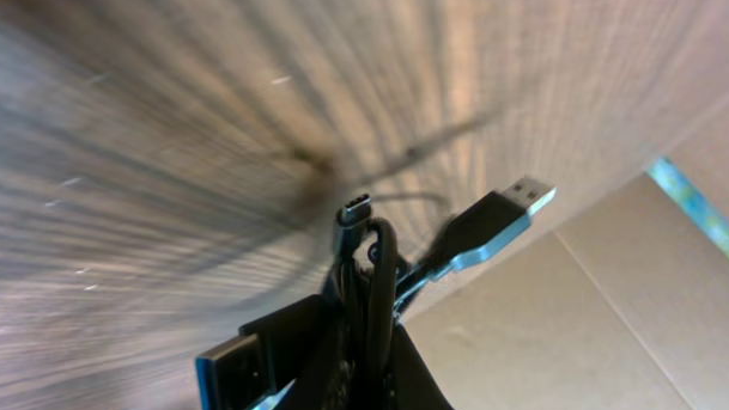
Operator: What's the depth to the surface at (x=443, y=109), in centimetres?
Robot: 11.8 cm
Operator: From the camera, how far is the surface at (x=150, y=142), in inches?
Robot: 2.8 in
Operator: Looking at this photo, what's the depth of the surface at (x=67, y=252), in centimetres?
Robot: 8.7 cm
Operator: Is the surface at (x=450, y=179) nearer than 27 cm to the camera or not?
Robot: Yes
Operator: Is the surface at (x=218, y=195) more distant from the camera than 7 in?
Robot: No
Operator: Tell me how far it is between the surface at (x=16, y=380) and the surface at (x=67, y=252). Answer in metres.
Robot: 0.076 m
